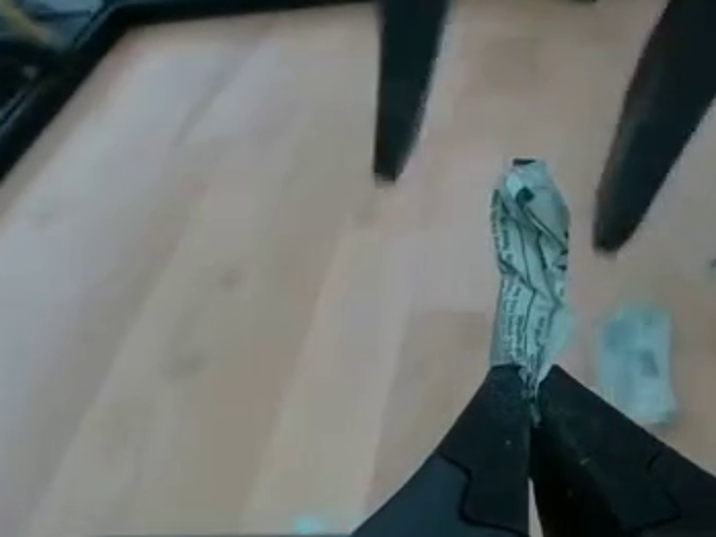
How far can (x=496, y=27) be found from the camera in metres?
0.439

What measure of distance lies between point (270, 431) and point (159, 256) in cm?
14.0

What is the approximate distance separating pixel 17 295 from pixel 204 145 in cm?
13.7

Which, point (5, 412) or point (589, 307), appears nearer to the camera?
point (589, 307)

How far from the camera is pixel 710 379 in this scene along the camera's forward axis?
0.238m

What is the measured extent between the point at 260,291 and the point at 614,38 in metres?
0.263

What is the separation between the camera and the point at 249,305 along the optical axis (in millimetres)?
337

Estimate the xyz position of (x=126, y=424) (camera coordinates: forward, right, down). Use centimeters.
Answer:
(31.1, -10.0, 6.9)

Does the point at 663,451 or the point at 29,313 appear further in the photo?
the point at 29,313

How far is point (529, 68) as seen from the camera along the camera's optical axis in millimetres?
399

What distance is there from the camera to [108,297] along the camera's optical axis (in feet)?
1.216

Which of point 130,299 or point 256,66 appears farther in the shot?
point 256,66

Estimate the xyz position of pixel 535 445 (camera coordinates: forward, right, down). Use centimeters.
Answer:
(8.5, 2.3, 2.3)

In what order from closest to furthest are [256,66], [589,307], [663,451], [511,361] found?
[663,451] → [511,361] → [589,307] → [256,66]

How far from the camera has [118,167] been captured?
17.78 inches

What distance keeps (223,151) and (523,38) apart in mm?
205

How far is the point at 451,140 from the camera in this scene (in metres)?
0.374

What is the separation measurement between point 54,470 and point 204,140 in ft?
0.722

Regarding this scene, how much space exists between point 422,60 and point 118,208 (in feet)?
1.137

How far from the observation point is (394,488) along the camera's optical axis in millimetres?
251

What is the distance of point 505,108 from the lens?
1.247ft

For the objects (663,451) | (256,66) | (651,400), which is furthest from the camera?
(256,66)

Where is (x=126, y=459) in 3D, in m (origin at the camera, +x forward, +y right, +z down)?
(0.299, -0.096, 0.081)
